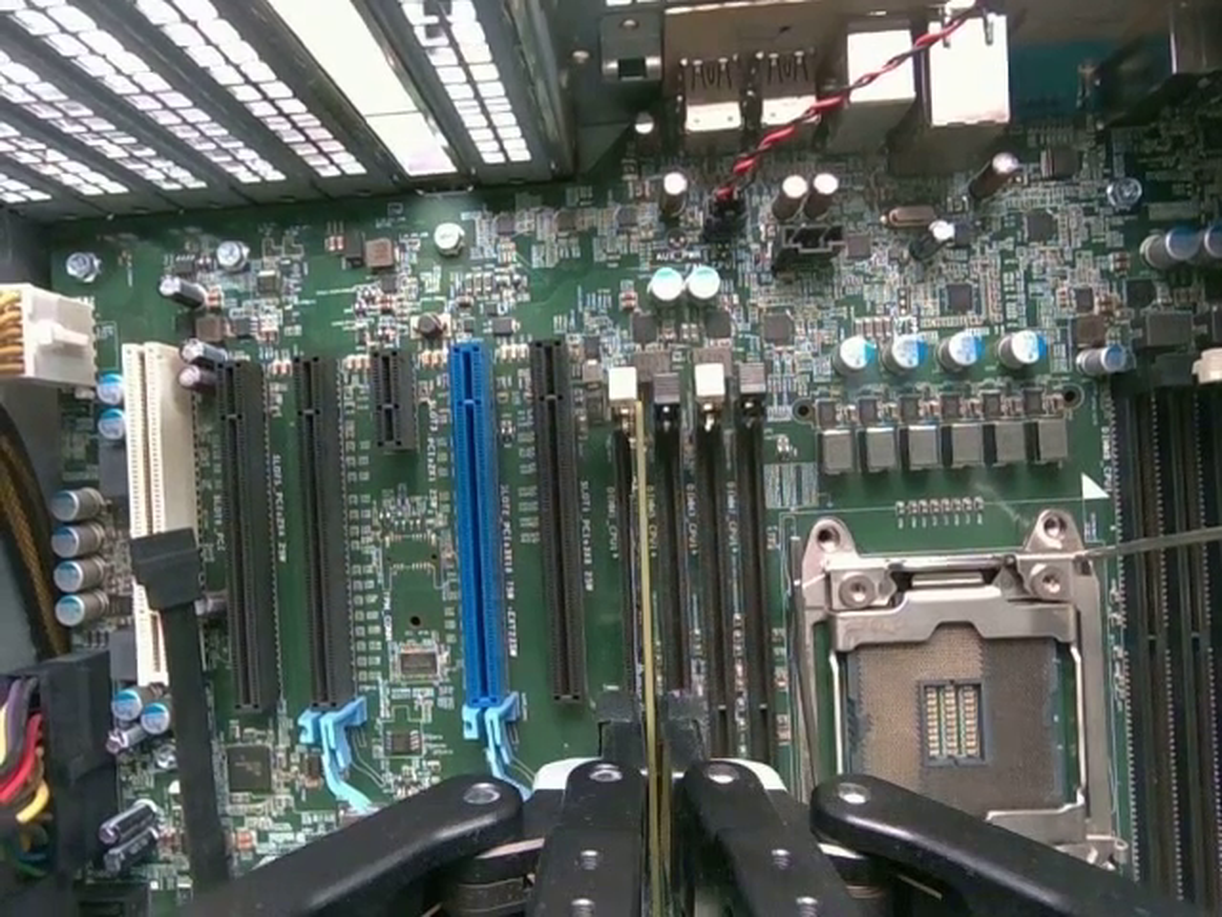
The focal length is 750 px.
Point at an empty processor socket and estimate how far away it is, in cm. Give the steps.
Position in the image: (955, 707)
Edge pixels: (850, 721), (1056, 721)
Size in pixels = 1056 - 850 = 206 px
Real size ≈ 5.1 cm
Distance = focal length * real size / size in pixels = 750 * 5.1 / 206 = 18.6 cm
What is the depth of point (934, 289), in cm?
18.9
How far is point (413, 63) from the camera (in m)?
0.137
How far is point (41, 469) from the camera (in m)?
0.193
